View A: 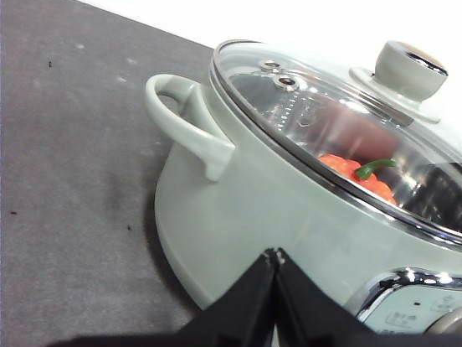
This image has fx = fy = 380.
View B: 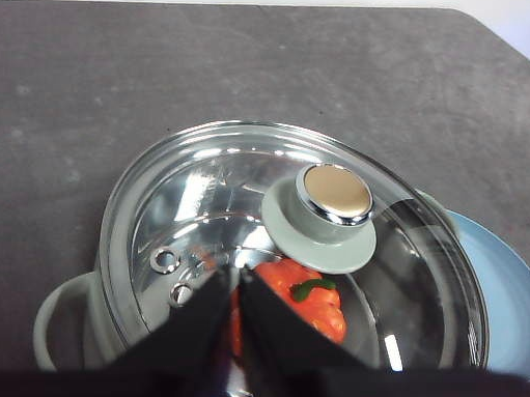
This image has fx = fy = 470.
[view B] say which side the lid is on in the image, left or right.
left

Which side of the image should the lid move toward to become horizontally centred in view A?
left

